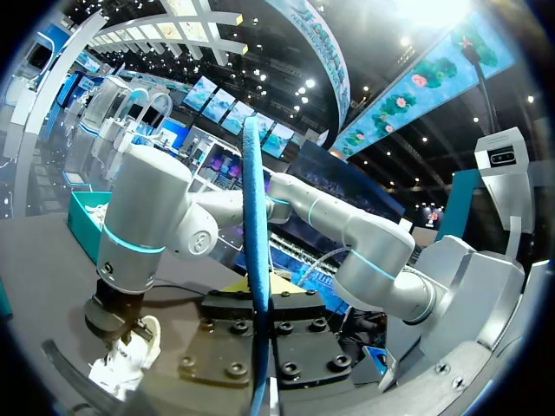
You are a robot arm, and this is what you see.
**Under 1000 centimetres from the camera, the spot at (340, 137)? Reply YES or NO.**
YES

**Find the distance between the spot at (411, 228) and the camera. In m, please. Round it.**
Maybe 5.70 metres.

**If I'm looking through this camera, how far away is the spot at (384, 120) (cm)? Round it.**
I'd estimate 358 centimetres.

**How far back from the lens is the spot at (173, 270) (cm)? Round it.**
It's 67 centimetres away.

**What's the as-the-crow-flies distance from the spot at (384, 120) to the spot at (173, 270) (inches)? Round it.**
They're about 198 inches apart.

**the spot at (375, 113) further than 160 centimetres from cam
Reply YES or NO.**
YES

